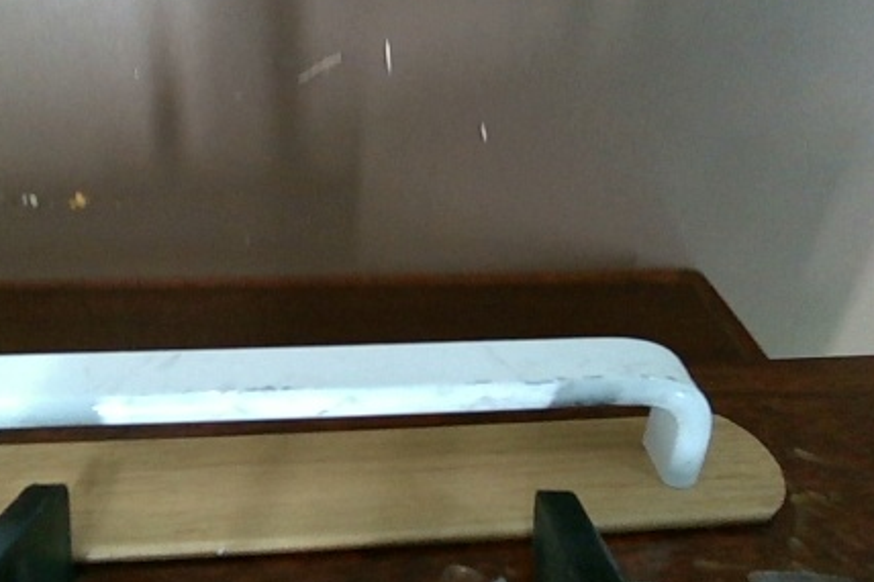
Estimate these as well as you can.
left-right and up-down from the gripper's centerline to the white loop handle at <284, 386>	0.002 meters left, then 0.031 meters up.
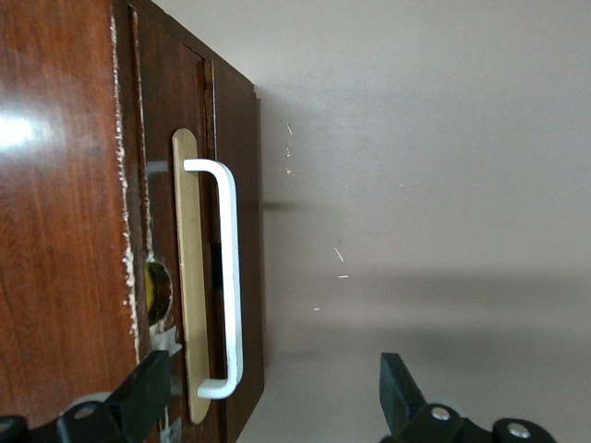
left-right and up-down from the gripper's centerline to the handle at <226, 278>	0.037 meters left, then 0.022 meters up.
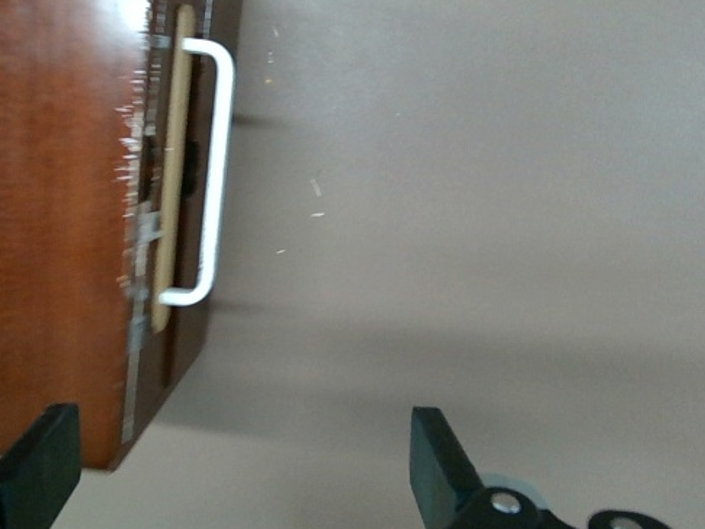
left-right and up-down from the gripper's centerline to the handle at <212, 172>	0.032 meters left, then 0.067 meters up.
